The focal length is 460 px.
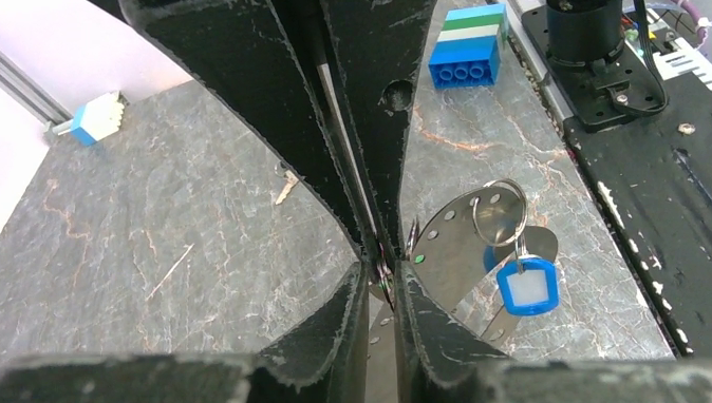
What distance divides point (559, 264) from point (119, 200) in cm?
51.3

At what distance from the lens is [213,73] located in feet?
0.278

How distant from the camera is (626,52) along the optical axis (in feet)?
1.316

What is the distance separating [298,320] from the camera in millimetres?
368

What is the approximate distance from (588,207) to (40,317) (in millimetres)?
544

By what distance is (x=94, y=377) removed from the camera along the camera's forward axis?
1.33 inches

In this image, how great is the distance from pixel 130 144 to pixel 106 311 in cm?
28.9

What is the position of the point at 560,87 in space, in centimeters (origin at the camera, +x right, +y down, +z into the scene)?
(18.7, -10.5, 40.8)

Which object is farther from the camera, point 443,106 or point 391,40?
point 443,106

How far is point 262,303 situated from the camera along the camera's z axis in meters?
0.393

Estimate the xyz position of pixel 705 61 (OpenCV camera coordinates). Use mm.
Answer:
(298, -120, 371)

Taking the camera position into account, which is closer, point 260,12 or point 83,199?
point 260,12

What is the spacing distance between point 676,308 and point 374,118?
0.262m

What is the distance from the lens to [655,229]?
0.982 ft

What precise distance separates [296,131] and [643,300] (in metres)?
0.271

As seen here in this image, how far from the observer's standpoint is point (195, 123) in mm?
632

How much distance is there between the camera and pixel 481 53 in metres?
0.443

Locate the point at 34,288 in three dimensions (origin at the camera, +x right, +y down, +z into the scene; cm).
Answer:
(-36.1, 9.9, 53.3)

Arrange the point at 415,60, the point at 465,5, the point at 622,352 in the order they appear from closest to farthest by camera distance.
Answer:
1. the point at 415,60
2. the point at 622,352
3. the point at 465,5

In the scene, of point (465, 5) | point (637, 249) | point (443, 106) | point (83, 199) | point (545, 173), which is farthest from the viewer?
point (83, 199)

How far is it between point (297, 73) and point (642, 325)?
27.6cm

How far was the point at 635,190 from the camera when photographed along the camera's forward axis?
323 millimetres

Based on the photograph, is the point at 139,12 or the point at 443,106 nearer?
the point at 139,12
